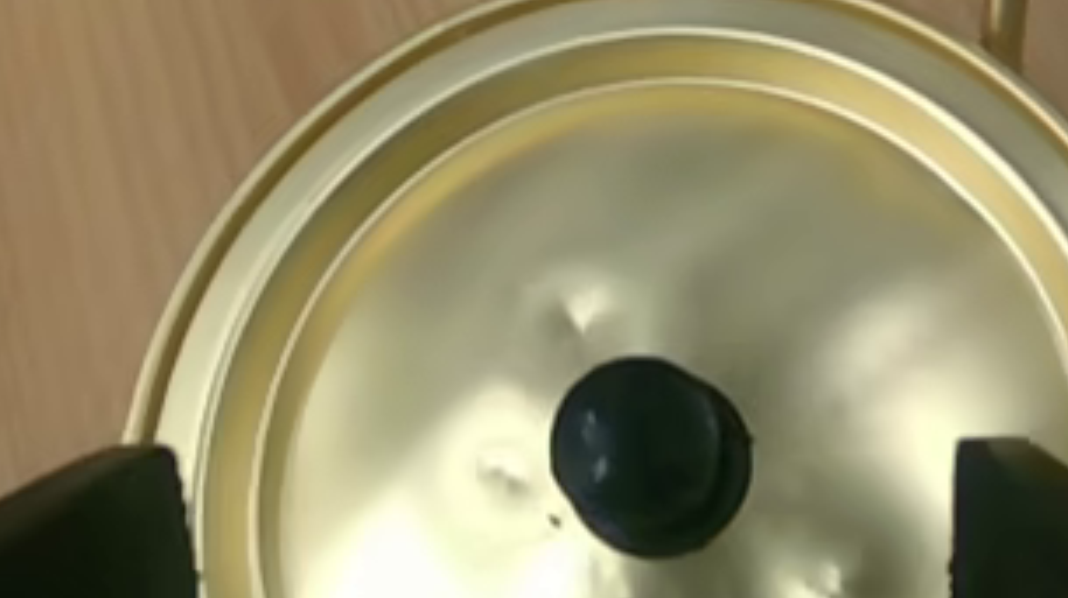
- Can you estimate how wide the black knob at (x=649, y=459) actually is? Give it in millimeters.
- 30 millimeters
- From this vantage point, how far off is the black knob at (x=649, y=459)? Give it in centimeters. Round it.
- 18 centimeters
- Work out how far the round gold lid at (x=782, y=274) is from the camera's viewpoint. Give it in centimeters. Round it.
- 22 centimeters
